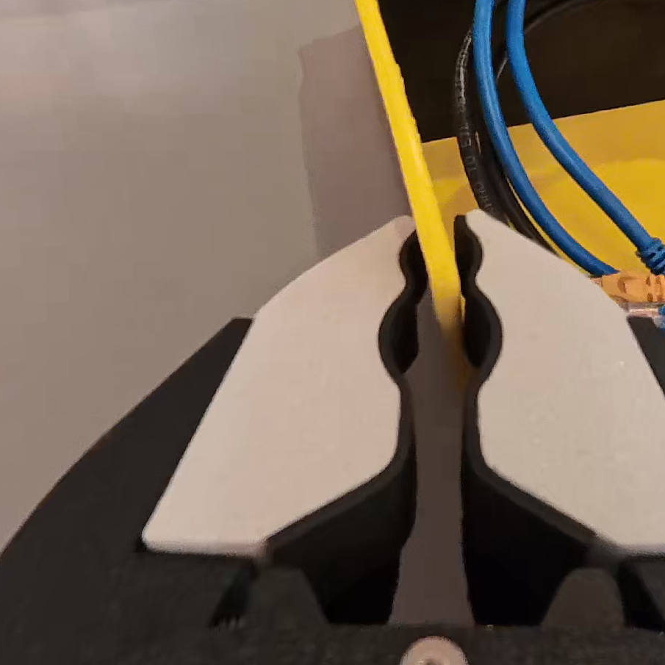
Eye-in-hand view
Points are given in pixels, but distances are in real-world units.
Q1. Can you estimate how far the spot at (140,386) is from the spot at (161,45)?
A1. approx. 7.8 inches

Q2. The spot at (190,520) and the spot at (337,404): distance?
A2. approx. 0.9 inches

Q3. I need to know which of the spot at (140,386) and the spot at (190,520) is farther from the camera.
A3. the spot at (140,386)

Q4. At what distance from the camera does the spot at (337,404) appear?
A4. approx. 3.2 inches

